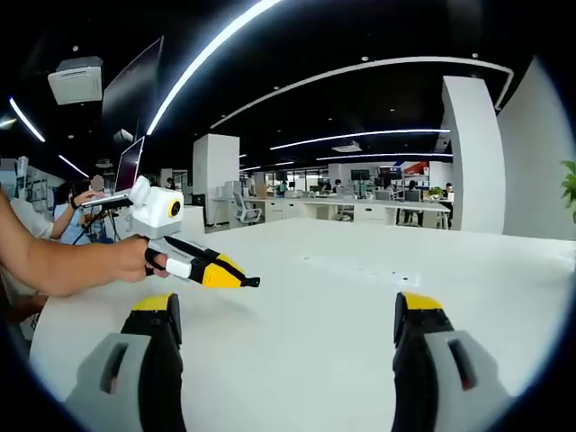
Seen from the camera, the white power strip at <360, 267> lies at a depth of 36.9 cm.
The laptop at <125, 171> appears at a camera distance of 63.8 cm.
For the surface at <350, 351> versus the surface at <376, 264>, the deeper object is the surface at <376, 264>.
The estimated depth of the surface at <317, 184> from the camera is 455.4 cm.
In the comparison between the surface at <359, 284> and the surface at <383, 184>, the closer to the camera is the surface at <359, 284>.
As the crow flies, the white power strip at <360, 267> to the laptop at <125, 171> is 100.2 cm.
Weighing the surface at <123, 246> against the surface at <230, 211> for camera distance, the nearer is the surface at <123, 246>.
